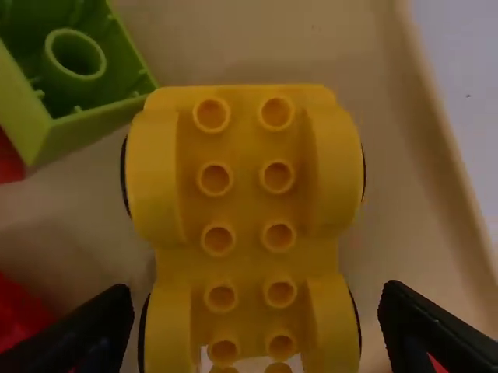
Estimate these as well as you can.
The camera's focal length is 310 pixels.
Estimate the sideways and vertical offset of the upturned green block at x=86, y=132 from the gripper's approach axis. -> 4.7 centimeters to the left, 5.0 centimeters up.
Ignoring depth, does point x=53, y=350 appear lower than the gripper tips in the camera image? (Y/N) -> Y.
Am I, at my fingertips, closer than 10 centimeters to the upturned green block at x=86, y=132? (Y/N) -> Y.
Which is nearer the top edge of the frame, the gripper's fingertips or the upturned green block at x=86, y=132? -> The upturned green block at x=86, y=132.
